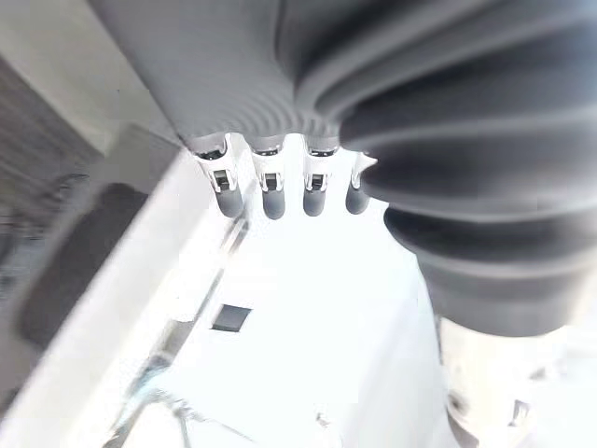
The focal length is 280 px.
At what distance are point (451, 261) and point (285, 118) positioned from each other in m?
0.050

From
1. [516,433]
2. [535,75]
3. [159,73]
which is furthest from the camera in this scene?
[516,433]

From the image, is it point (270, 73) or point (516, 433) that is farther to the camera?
point (516, 433)

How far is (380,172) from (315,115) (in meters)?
0.020

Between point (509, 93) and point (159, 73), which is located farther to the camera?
point (159, 73)

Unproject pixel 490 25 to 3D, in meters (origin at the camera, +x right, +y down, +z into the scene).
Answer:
(0.023, -0.026, 0.036)

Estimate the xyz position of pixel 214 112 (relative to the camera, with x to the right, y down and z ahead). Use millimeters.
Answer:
(-24, -31, 73)

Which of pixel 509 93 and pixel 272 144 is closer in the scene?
pixel 509 93

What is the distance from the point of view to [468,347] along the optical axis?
103mm

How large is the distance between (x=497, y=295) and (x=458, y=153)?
3.2 centimetres

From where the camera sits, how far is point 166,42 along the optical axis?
0.176 feet

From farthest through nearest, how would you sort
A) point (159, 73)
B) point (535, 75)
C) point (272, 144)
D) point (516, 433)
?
point (516, 433) > point (272, 144) > point (159, 73) > point (535, 75)

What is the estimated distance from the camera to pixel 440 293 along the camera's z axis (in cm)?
6.8

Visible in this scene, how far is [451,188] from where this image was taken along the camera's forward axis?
0.049 metres

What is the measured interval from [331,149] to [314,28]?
0.277 ft

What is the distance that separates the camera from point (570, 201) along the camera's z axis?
4.4 centimetres

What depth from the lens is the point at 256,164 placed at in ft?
0.430

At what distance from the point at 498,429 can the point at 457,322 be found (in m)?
0.125

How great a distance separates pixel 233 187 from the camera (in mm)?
138

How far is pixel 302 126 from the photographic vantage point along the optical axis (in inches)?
2.83

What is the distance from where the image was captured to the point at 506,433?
0.140 m

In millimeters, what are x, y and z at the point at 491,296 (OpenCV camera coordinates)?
(39, 13, 60)
